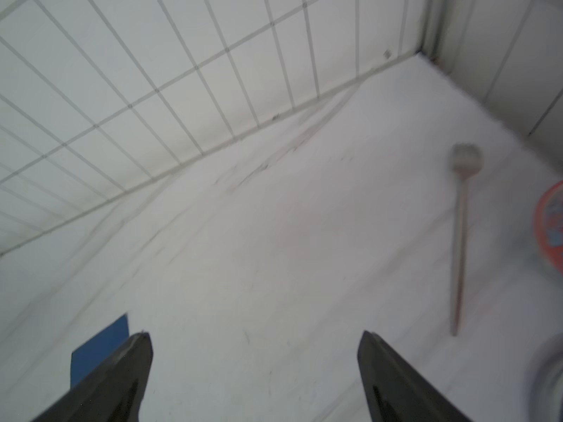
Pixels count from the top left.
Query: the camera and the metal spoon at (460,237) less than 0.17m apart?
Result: no
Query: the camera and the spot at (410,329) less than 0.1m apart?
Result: no
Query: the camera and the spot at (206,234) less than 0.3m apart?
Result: no
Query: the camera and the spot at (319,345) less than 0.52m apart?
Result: yes
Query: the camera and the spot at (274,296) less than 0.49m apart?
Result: yes
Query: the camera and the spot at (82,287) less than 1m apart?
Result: yes
